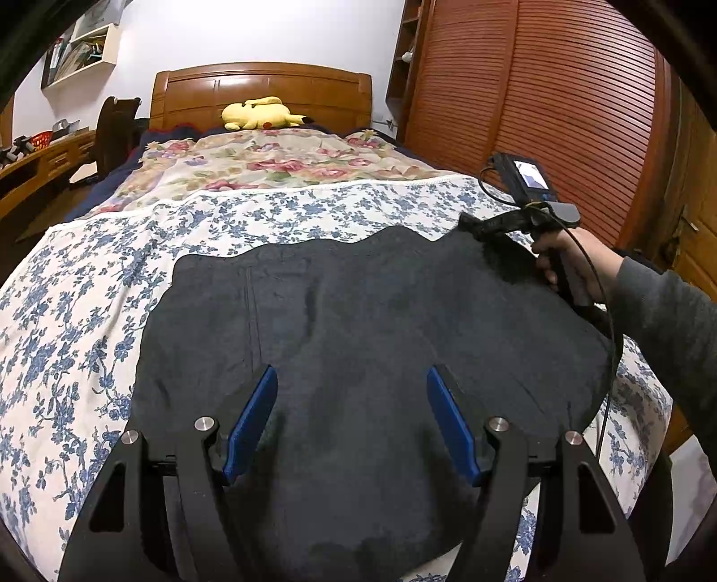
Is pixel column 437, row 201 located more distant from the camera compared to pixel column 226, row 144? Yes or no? No
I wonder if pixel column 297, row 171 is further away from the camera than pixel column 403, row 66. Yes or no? No
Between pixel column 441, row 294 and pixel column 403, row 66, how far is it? 196.2 centimeters
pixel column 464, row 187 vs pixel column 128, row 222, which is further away Pixel column 464, row 187
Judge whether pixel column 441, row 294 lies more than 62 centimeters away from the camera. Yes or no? No
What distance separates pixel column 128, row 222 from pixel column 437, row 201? 71.3 centimeters
